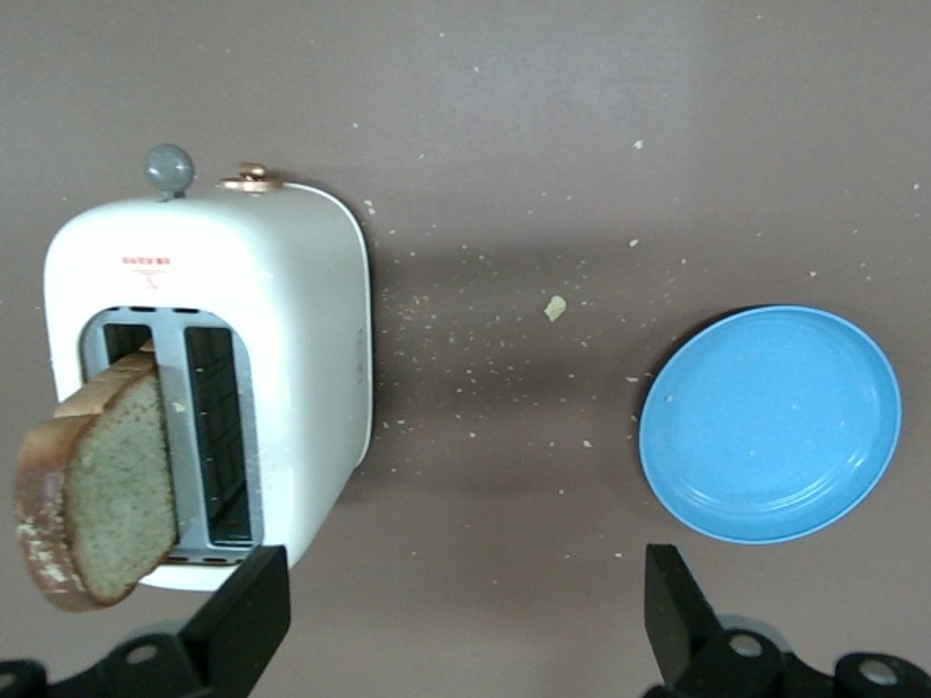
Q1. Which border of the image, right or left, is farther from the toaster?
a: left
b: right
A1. b: right

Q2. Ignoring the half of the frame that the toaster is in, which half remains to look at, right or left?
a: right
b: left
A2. a: right

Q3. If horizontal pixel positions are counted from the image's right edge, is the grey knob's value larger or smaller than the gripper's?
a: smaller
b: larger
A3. b: larger

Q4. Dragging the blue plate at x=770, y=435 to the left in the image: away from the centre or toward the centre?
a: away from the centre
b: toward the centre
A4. b: toward the centre

